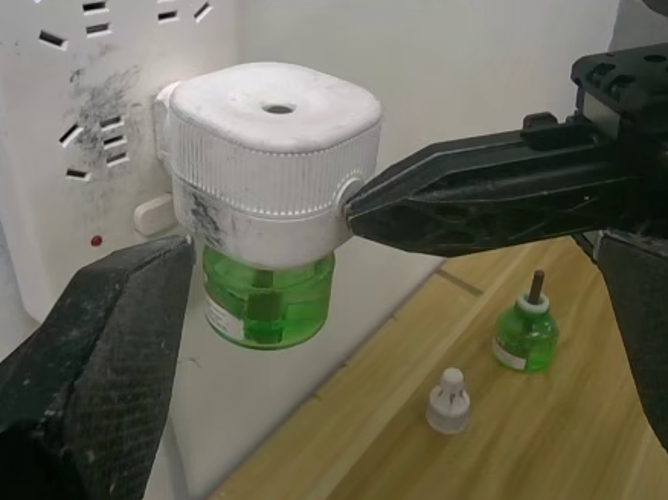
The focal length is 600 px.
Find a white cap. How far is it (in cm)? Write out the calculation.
Pixel: (449, 404)
Opposite edges: (429, 401), (468, 401)
Size in pixels = 468 - 429 = 39 px
True size ~ 2.5 cm
Depth = focal length * true size / size in pixels = 600 * 2.5 / 39 = 38.5 cm
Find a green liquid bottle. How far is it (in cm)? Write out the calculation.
Pixel: (260, 308)
Opposite edges: (208, 297), (328, 304)
Size in pixels = sqrt((328 - 208)**2 + (304 - 297)**2) = 120 px
True size ~ 3.7 cm
Depth = focal length * true size / size in pixels = 600 * 3.7 / 120 = 18.5 cm
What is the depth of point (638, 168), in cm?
14.8
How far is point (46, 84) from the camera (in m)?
0.169
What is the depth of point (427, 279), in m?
0.520
